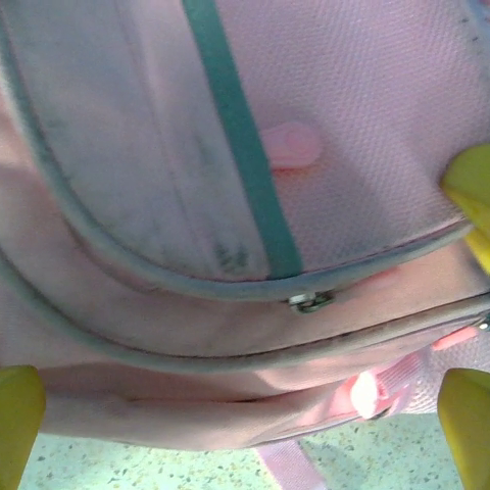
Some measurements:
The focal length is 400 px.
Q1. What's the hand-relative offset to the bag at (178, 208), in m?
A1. 0.018 m to the left, 0.030 m up and 0.038 m forward

